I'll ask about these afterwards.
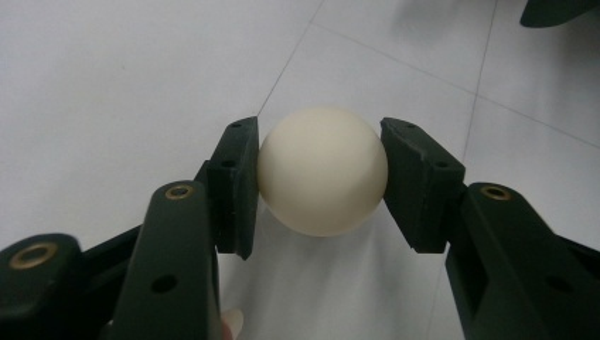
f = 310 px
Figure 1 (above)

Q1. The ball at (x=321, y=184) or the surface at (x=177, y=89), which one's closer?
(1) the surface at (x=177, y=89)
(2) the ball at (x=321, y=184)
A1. (2)

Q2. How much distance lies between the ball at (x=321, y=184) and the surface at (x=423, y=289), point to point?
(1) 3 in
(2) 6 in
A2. (1)

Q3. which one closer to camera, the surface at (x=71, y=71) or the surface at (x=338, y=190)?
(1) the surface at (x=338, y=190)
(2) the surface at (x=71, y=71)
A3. (1)

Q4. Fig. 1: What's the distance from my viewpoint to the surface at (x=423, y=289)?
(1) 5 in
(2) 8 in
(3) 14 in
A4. (1)

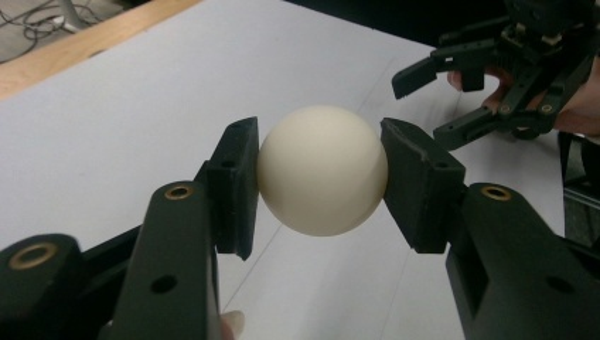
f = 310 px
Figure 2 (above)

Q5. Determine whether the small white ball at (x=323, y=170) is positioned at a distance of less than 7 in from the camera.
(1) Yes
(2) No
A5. (1)

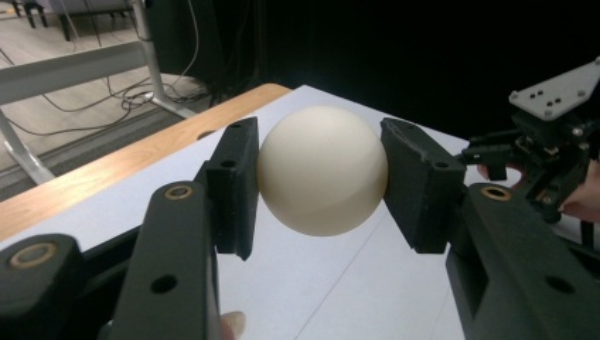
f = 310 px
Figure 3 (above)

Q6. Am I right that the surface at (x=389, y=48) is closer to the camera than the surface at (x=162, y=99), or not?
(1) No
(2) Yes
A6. (2)

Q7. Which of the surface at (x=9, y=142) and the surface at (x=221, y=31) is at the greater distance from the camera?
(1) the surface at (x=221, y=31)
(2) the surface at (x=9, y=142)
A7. (1)

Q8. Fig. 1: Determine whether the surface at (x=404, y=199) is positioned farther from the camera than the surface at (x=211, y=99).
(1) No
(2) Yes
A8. (1)

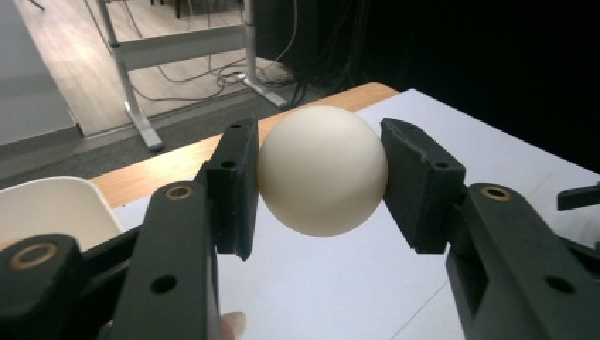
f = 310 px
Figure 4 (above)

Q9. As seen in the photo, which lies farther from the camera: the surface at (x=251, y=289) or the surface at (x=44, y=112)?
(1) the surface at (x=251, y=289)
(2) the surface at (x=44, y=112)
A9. (2)

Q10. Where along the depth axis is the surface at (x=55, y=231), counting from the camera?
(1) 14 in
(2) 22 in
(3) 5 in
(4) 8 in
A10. (4)

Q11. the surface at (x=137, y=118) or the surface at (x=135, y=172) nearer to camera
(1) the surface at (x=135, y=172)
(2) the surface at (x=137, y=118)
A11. (1)

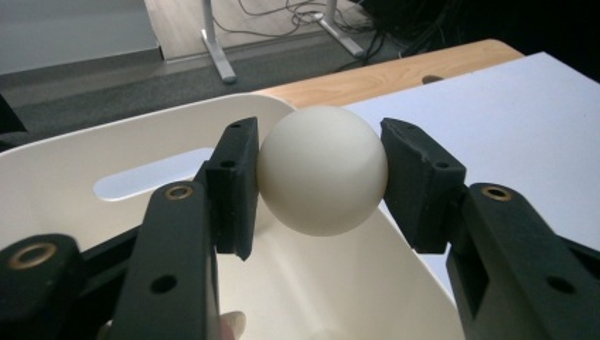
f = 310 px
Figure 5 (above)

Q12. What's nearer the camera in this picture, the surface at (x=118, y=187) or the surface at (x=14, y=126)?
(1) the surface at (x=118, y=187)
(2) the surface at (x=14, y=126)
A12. (1)

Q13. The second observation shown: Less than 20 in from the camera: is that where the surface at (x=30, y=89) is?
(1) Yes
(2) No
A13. (1)

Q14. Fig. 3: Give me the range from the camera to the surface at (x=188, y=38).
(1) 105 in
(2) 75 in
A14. (2)

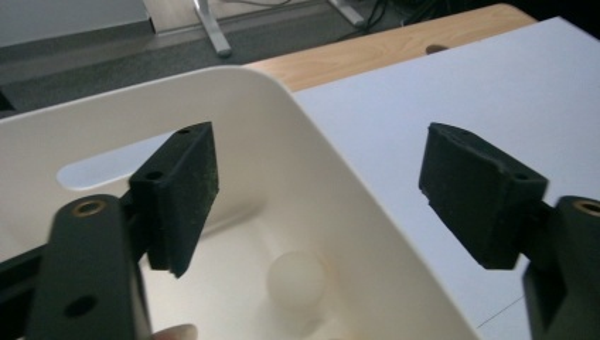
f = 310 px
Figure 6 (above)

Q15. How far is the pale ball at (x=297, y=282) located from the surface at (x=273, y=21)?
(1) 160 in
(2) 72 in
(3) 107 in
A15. (2)

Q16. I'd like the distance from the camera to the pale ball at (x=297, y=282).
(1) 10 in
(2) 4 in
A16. (1)

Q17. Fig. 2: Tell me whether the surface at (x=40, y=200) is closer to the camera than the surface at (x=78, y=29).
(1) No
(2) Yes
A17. (2)

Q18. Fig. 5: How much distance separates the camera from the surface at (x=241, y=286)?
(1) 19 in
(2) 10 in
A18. (2)

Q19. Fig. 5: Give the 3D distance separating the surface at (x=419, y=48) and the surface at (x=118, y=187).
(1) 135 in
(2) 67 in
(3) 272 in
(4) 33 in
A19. (2)

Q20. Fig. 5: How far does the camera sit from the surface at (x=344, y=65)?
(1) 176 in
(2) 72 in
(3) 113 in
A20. (2)

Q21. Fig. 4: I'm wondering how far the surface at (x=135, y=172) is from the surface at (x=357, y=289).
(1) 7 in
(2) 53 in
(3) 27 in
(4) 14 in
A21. (4)

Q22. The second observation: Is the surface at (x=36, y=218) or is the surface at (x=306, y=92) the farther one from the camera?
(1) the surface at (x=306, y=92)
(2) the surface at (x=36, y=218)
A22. (1)

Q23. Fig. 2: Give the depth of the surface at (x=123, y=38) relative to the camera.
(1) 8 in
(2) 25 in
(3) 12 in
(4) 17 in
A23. (4)

